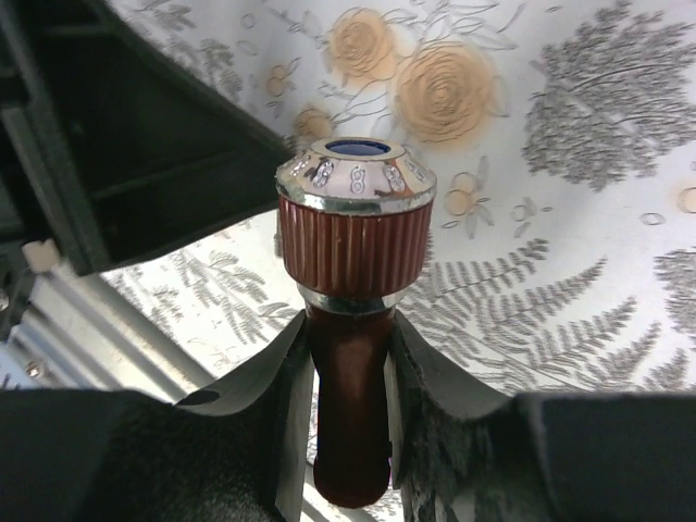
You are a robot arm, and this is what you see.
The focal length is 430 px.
- the surface at (163,211) z distance from camera: 0.135 metres
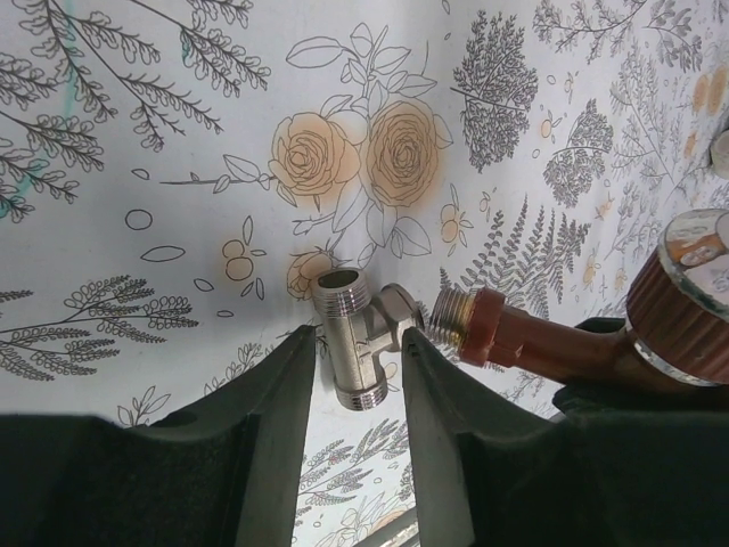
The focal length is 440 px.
- the surface at (448,525) z distance from camera: 0.071 metres
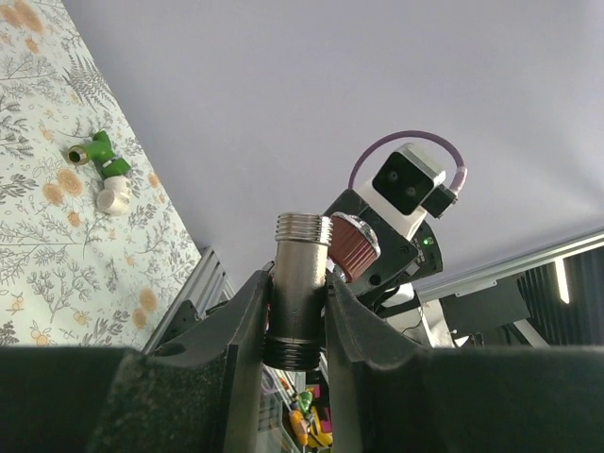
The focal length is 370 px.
- the surface at (216,259) z distance from camera: 0.865 metres
